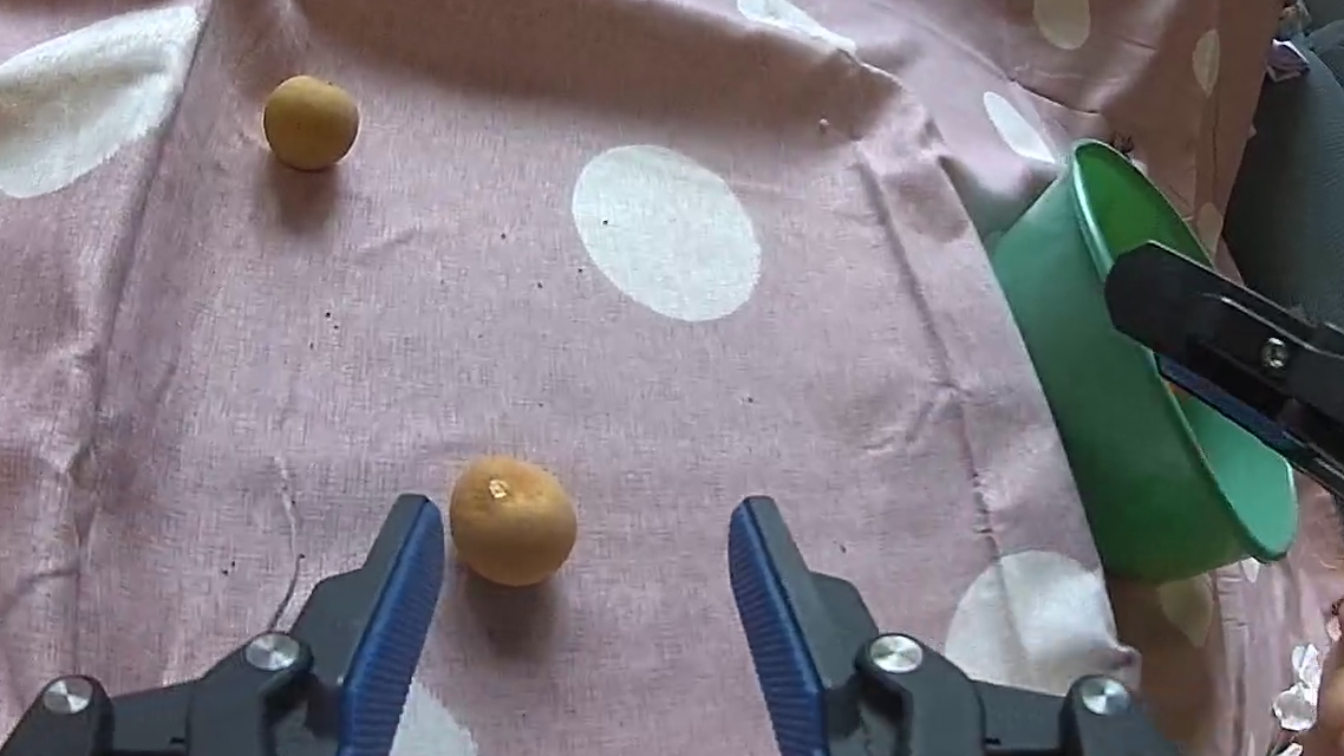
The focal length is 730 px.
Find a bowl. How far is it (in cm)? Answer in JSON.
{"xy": [1068, 293], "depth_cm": 21.6}
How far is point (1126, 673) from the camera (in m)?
0.168
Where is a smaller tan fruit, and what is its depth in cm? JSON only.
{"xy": [311, 121], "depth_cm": 17.4}
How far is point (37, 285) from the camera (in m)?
0.115
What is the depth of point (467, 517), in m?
0.141
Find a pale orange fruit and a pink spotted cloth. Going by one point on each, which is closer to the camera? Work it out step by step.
Pale orange fruit: at (511, 536), depth ≈ 13.9 cm
Pink spotted cloth: at (4, 328), depth ≈ 11.2 cm
Compare the depths: 11.2 < 13.9
Closer: pink spotted cloth
